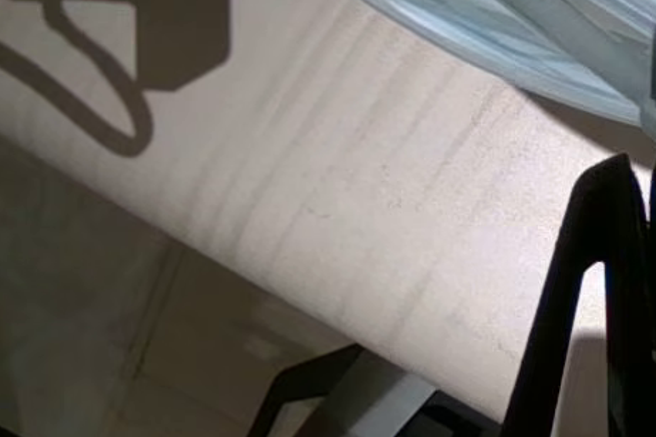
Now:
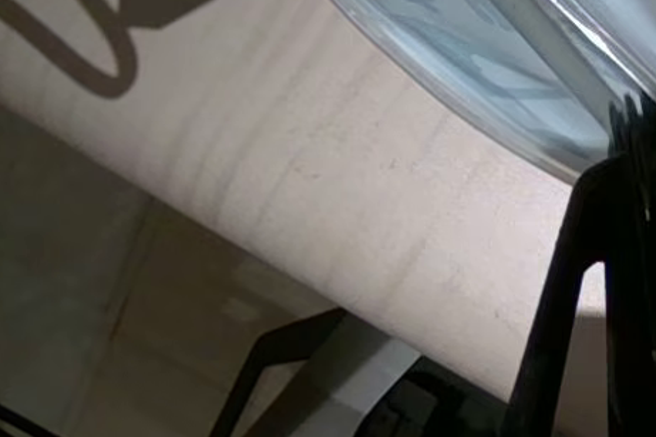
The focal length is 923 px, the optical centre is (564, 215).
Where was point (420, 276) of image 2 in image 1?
[426, 310]
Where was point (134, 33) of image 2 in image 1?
[149, 96]
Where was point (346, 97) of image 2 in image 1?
[354, 141]
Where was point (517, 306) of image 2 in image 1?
[518, 337]
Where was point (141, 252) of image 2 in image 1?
[162, 293]
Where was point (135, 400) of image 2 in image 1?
out of view
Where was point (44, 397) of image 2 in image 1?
out of view
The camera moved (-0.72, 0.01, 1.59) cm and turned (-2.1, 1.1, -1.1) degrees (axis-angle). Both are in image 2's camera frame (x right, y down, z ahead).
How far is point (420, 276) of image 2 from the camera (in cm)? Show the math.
Same point in image 1: (426, 310)
Lens distortion: small
With the camera's turn undone = (426, 310) rotated by (2.1, -1.1, 1.1) degrees = (407, 273)
Disparity in x = 407 - 420 = -13 px
Pixels from centre = 407 - 564 = -157 px
Depth = (focal length * move right - pixels from centre * move ahead) / disparity = (923 * (-0.72) - (-157) * 1.59) / (-13) = (-664.56 - (-249.63)) / (-13) = -414.93 / (-13) = 31.9 cm
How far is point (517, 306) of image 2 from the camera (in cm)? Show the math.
Same point in image 1: (518, 337)
Lens distortion: small
With the camera's turn undone = (518, 337) rotated by (2.1, -1.1, 1.1) degrees = (498, 302)
Disparity in x = 498 - 517 = -19 px
Pixels from centre = 498 - 564 = -66 px
Depth = (focal length * move right - pixels from centre * move ahead) / disparity = (923 * (-0.72) - (-66) * 1.59) / (-19) = (-664.56 - (-104.94)) / (-19) = -559.62 / (-19) = 29.5 cm
